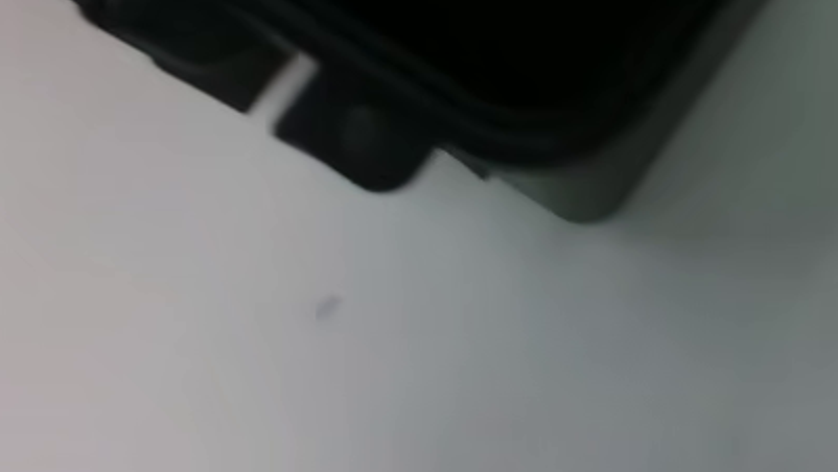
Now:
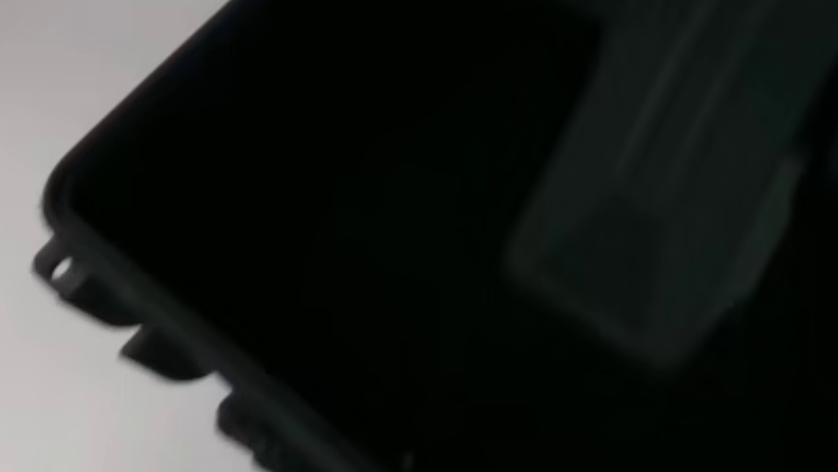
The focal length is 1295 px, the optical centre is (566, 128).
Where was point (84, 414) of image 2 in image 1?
out of view
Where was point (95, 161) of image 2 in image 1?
out of view
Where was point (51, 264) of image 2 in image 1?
out of view
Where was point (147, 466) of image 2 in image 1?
out of view
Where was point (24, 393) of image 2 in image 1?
out of view
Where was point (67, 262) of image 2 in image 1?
out of view
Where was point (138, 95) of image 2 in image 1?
out of view
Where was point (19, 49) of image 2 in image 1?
out of view
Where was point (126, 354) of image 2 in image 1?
out of view
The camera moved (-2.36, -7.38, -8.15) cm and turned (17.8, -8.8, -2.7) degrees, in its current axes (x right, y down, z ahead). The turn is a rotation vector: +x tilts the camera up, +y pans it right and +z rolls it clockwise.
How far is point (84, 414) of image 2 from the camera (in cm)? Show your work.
Match in image 1: out of view, so can't triangulate
Depth by eye: about 43.3 cm
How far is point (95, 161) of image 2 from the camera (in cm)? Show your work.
Match in image 1: out of view, so can't triangulate
Depth by eye: about 36.1 cm
